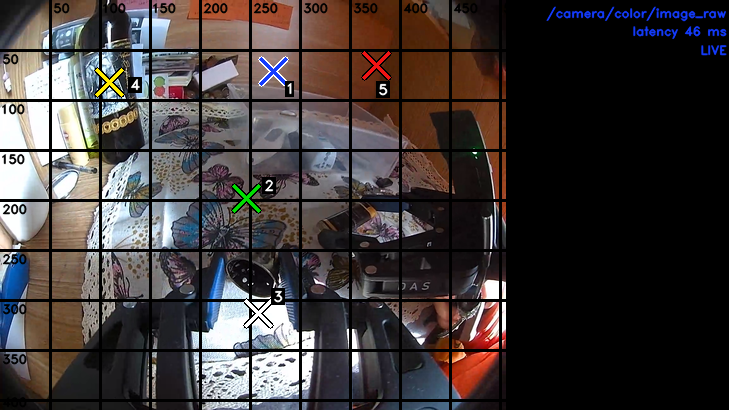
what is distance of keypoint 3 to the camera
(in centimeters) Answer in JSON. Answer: {"answer_cm": 11.5}
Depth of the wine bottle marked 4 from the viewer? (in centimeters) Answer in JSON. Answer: {"answer_cm": 14.0}
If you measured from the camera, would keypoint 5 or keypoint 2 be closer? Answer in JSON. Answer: {"answer": "keypoint 2"}
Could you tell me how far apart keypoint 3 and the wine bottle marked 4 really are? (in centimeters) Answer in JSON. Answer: {"answer_cm": 26.8}
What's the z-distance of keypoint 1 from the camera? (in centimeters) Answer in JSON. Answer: {"answer_cm": 35.4}
